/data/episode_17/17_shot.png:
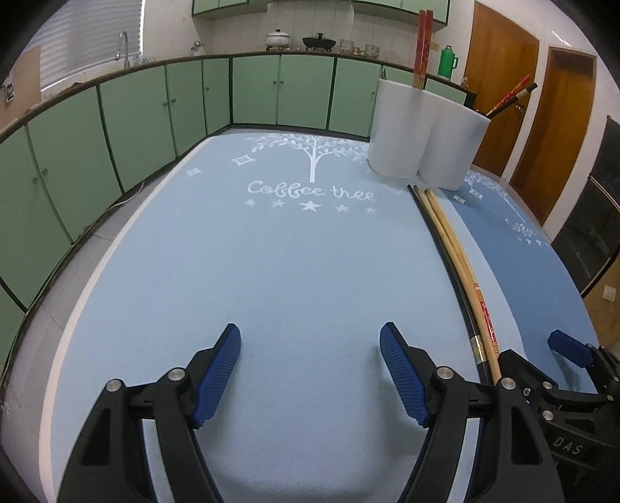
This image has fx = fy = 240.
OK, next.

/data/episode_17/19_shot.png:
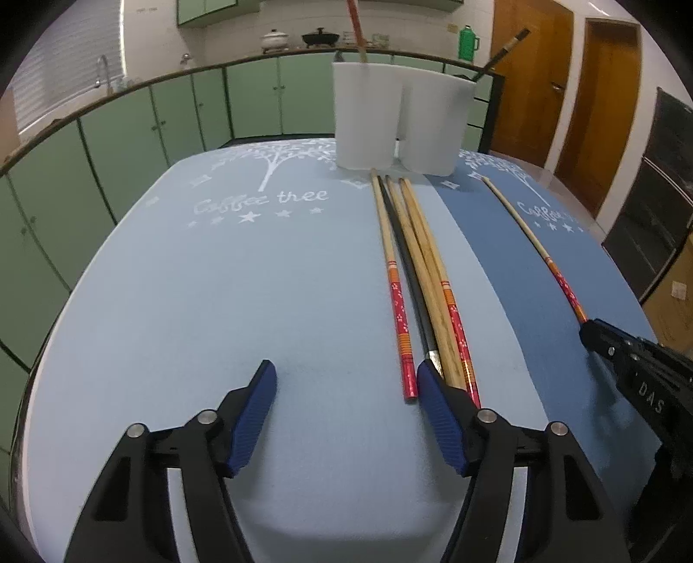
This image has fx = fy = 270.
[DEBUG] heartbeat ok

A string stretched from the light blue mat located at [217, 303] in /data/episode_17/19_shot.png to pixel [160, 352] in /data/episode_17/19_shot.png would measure 4.7 cm.
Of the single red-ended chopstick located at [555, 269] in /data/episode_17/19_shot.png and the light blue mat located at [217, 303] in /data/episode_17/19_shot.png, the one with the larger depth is the single red-ended chopstick.
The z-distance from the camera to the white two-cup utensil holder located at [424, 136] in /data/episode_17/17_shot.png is 23.5 cm.
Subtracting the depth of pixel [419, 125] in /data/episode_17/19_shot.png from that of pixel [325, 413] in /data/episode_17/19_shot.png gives -12.3 cm.
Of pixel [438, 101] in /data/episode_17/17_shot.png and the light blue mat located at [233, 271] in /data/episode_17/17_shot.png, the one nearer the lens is the light blue mat located at [233, 271] in /data/episode_17/17_shot.png.
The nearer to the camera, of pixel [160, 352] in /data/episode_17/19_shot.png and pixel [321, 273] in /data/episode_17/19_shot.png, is pixel [160, 352] in /data/episode_17/19_shot.png.
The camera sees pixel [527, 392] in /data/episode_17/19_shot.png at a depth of 11.3 cm.
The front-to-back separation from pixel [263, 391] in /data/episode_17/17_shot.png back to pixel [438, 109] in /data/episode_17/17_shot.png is 9.7 cm.
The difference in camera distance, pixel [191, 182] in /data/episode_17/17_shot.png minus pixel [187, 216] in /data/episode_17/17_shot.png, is 4.1 cm.
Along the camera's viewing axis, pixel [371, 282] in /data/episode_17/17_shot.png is 16.2 cm out.
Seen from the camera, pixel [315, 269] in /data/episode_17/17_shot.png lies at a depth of 16.5 cm.
